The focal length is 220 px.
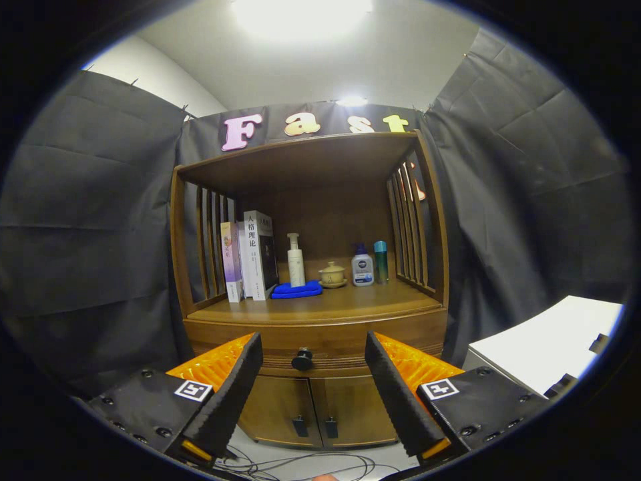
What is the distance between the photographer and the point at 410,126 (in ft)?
4.276

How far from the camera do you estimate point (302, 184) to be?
0.691m

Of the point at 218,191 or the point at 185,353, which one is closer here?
the point at 218,191

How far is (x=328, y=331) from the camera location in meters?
0.364

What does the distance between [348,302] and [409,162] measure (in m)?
0.421

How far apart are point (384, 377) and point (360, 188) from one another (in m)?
0.719

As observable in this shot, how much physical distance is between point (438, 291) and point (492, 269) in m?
0.746

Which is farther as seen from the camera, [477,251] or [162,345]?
[477,251]

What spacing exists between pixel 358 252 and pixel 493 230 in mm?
790

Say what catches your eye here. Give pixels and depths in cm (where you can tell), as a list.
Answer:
- countertop stand books (248, 258): 56.4 cm
- white table (545, 348)
- small lidded pot (332, 274): 63.6 cm
- blue cloth (296, 290): 57.1 cm
- wooden countertop (318, 308): 45.3 cm
- round dark knob (302, 360): 34.4 cm

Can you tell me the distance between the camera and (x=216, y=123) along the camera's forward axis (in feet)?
4.225

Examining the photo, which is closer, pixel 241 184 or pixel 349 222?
pixel 241 184

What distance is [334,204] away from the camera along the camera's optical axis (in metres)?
0.744

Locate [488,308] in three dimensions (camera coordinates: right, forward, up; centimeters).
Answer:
(85.1, 80.8, -37.7)

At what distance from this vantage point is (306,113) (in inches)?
51.82

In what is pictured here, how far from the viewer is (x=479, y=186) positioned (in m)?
0.949

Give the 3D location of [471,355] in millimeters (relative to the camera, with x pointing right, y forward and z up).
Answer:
(340, 330, -287)

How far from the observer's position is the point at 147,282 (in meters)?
0.774
